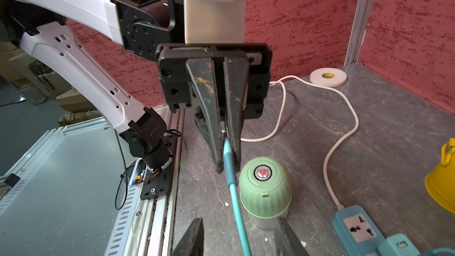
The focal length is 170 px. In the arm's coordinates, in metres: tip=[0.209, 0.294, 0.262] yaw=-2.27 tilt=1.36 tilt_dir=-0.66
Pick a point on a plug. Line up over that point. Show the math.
Plug: pixel (397, 249)
Going straight down, the gripper lands at: (240, 229)
Gap right in the image ≈ 0.170 m
Gap up in the image ≈ 0.040 m (measured parallel to the ground, though from here the point appears below the landing spot)
Image right, in the arm's axes = (cos(yaw), sin(yaw)) = (cos(-2.27), sin(-2.27)) = (-0.644, -0.765)
Image up, in the arm's axes = (-sin(yaw), cos(yaw)) = (0.765, -0.644)
Move = gap right · image right + gap up · image up = 0.170 · (-0.644, -0.765) + 0.040 · (0.765, -0.644) = (-0.079, -0.156) m
New position = tip + move = (0.209, 0.294) + (-0.079, -0.156) = (0.130, 0.138) m
Distance to move = √((-0.079)² + (-0.156)²) = 0.175 m
Already lined up (within 0.02 m)? 0.175 ≥ 0.02, so no
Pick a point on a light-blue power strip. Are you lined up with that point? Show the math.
Light-blue power strip: pixel (358, 232)
Going straight down, the gripper lands at: (240, 229)
Gap right in the image ≈ 0.154 m
Gap up in the image ≈ 0.077 m
Image right, in the arm's axes = (cos(yaw), sin(yaw)) = (cos(-2.27), sin(-2.27)) = (-0.644, -0.765)
Image up, in the arm's axes = (-sin(yaw), cos(yaw)) = (0.765, -0.644)
Move = gap right · image right + gap up · image up = 0.154 · (-0.644, -0.765) + 0.077 · (0.765, -0.644) = (-0.040, -0.167) m
New position = tip + move = (0.209, 0.294) + (-0.040, -0.167) = (0.169, 0.127) m
Distance to move = √((-0.040)² + (-0.167)²) = 0.172 m
Lined up (within 0.02 m)? 0.172 ≥ 0.02, so no
